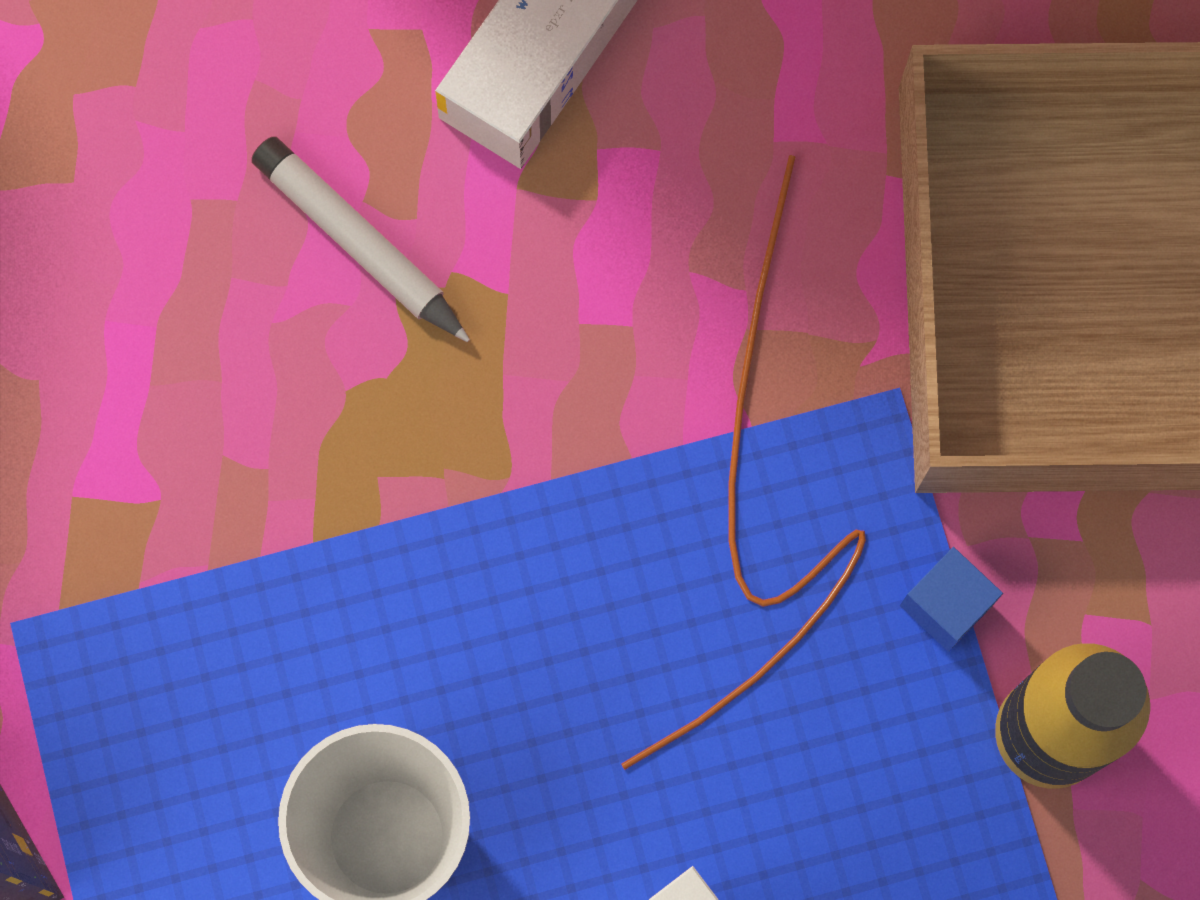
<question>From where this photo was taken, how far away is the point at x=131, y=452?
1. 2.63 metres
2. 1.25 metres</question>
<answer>2.</answer>
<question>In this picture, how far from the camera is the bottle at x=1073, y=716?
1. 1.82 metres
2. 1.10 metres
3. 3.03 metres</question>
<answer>2.</answer>
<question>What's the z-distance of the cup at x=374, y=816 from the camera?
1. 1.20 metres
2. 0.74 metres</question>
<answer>1.</answer>
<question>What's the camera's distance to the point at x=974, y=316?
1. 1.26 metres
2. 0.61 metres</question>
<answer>1.</answer>
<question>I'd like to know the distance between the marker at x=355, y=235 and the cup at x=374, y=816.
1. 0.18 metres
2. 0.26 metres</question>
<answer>2.</answer>
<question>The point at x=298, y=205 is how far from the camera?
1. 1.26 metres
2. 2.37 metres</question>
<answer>1.</answer>
